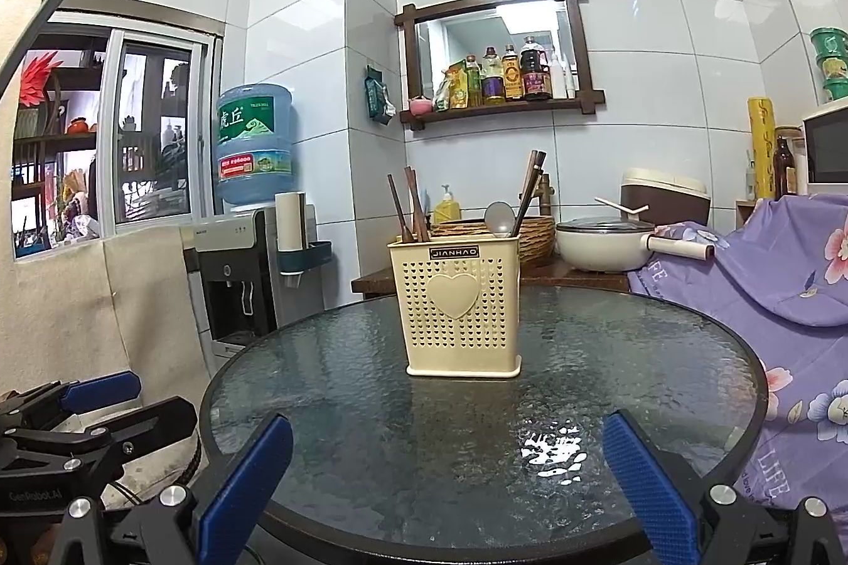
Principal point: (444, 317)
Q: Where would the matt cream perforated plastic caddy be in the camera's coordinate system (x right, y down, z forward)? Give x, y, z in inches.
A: (0.5, -0.7, 16.2)
